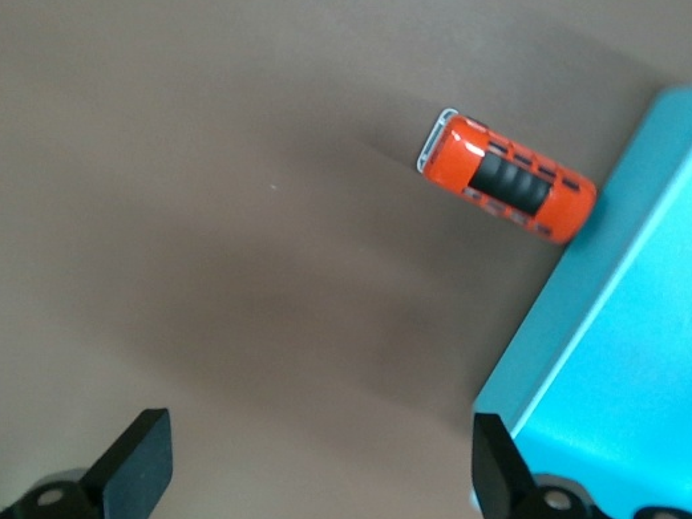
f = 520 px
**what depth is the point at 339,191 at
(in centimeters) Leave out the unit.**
39.9

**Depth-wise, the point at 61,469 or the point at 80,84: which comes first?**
point at 80,84

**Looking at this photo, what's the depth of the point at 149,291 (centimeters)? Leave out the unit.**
45.1

